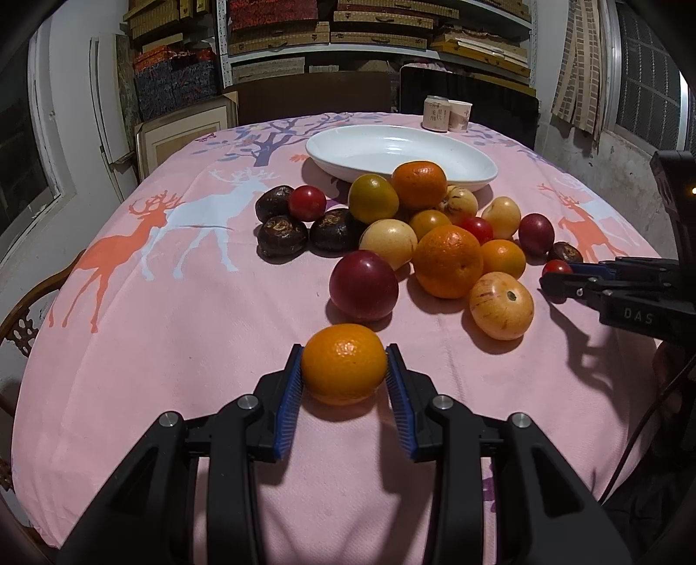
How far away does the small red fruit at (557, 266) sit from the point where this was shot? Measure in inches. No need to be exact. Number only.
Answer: 6
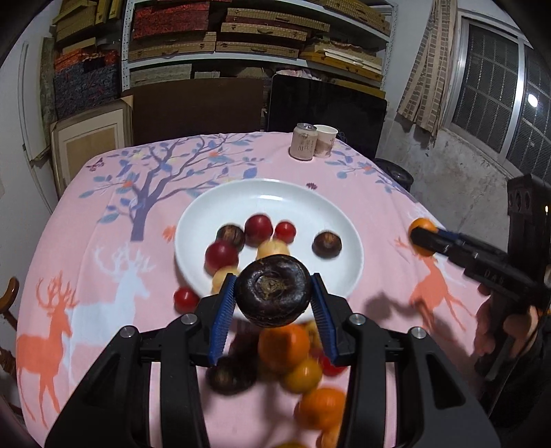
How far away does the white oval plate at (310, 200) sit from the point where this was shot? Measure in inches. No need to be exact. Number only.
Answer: 14
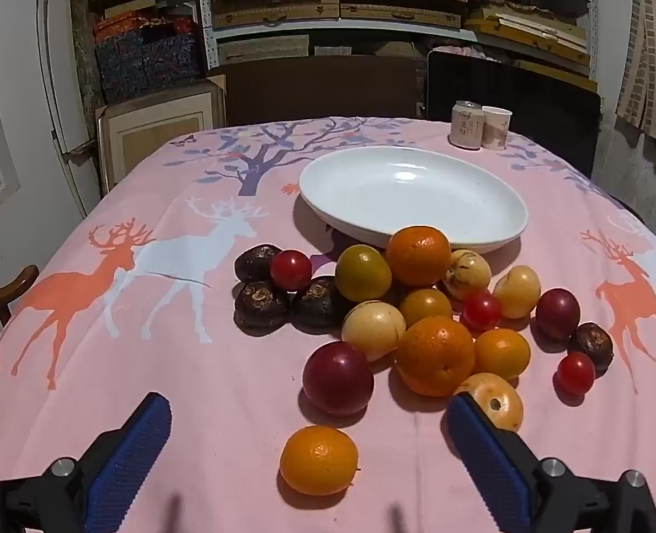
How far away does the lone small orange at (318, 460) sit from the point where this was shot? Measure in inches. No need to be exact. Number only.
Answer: 5
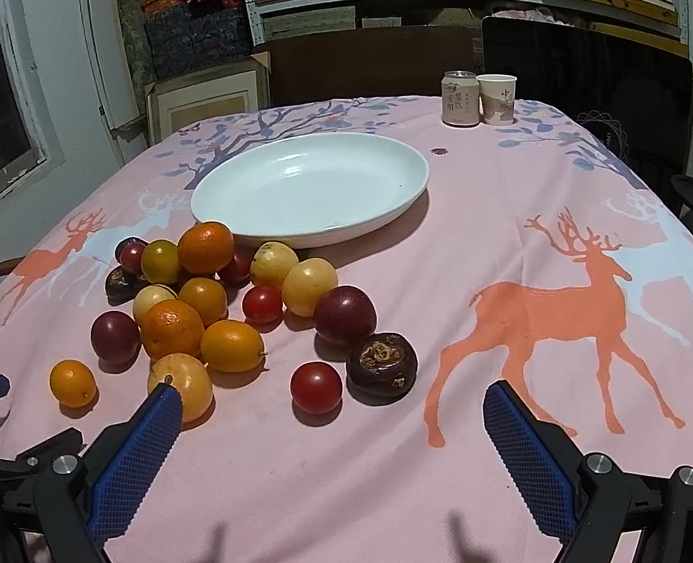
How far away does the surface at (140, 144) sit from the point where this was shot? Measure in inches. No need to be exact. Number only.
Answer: 62
